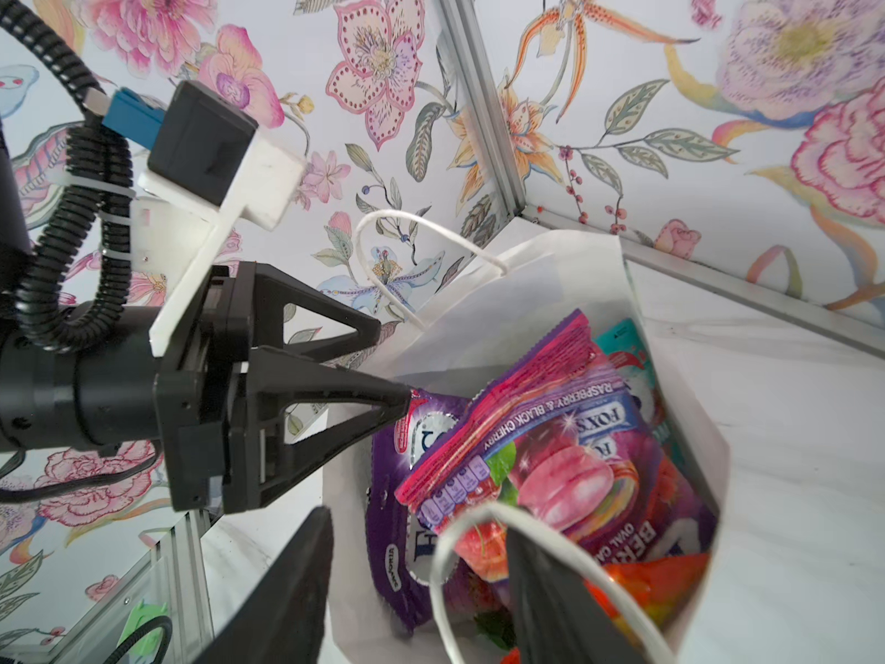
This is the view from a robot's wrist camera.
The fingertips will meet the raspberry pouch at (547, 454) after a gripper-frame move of 7.3 centimeters to the right, 6.5 centimeters down and 8.4 centimeters forward.
